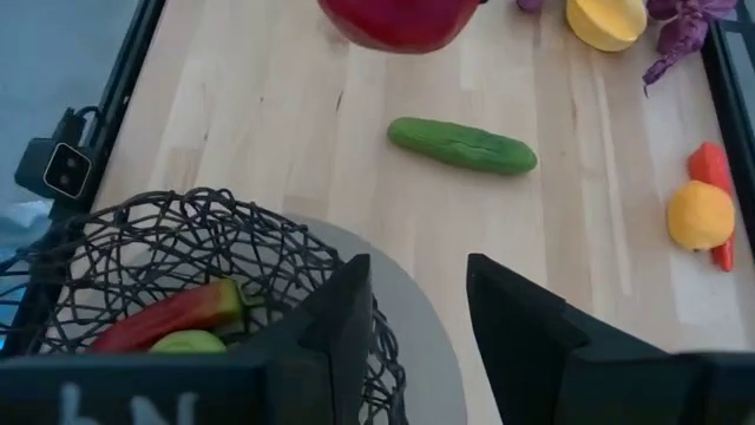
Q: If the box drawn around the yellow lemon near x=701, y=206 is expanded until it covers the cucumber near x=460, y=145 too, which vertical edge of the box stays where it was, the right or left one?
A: right
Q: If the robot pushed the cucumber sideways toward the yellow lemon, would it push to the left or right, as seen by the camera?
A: right
